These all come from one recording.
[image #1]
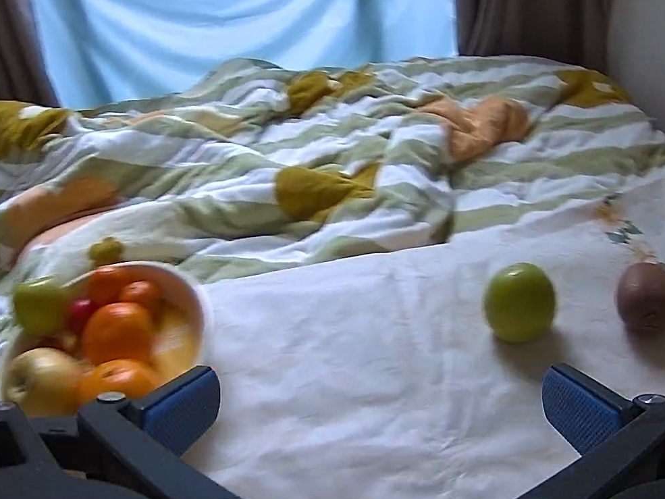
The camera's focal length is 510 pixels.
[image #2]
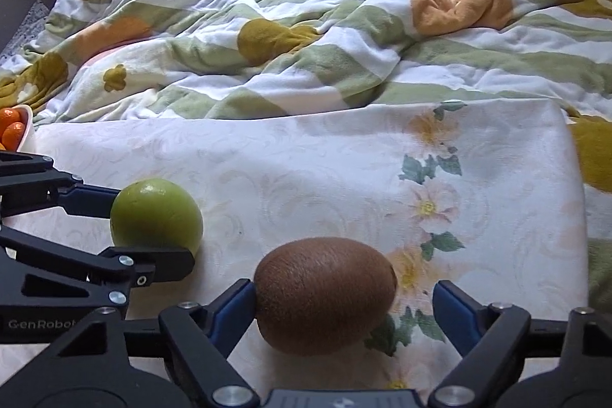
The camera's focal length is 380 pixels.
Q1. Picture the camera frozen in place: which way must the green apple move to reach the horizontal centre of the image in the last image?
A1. right

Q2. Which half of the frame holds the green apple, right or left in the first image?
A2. right

